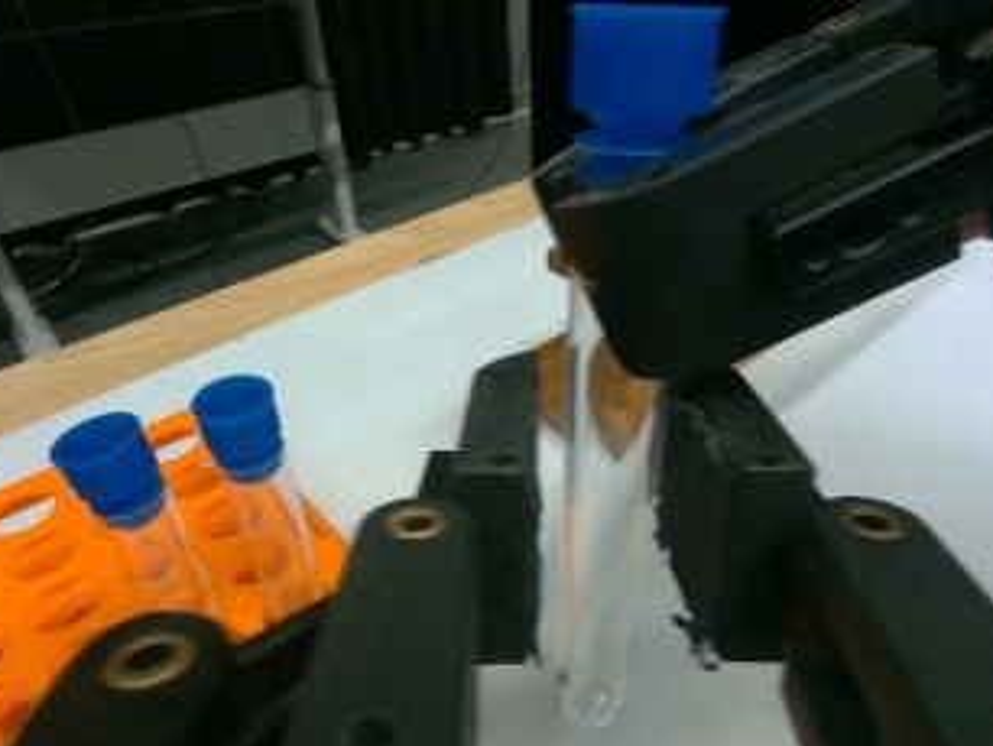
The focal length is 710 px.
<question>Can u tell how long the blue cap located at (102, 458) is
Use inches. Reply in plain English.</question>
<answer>0.9 inches or so.</answer>
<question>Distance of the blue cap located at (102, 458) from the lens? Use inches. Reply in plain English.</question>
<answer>That's 5.1 inches.</answer>
